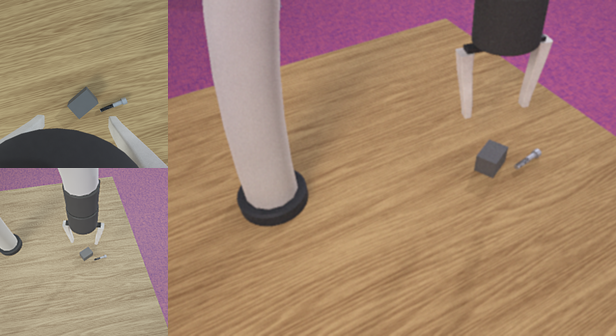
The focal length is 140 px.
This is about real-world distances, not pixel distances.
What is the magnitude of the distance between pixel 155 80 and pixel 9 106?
0.263 metres

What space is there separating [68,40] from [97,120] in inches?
5.84

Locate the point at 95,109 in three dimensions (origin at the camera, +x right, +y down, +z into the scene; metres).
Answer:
(0.021, 0.045, 0.249)

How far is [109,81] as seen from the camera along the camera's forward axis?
0.791ft

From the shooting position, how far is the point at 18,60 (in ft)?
0.771

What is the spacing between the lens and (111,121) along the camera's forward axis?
0.134m

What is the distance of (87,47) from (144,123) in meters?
0.171

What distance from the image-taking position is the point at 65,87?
9.56 inches

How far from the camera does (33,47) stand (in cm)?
23.1

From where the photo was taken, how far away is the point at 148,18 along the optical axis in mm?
224

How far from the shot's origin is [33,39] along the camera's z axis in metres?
0.229

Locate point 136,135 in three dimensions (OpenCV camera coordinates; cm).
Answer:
(9.9, 9.6, 25.8)

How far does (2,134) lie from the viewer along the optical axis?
10.14 inches

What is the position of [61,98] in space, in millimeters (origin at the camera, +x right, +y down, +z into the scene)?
(-39, 26, 246)

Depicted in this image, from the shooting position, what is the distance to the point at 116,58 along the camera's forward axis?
0.770 ft
